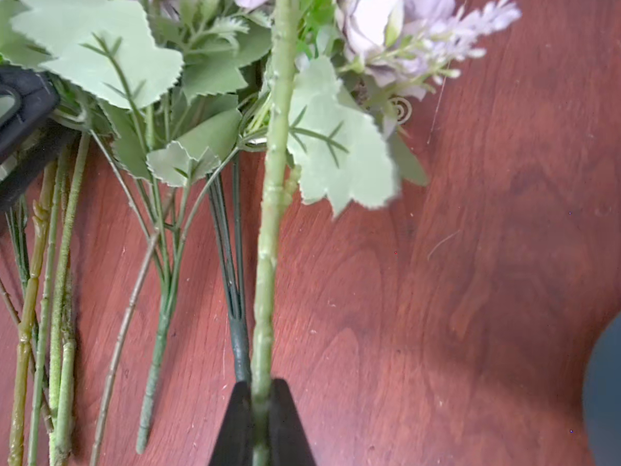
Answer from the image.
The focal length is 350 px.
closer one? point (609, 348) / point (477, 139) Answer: point (609, 348)
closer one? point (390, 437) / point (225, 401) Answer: point (390, 437)
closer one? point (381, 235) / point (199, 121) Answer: point (199, 121)
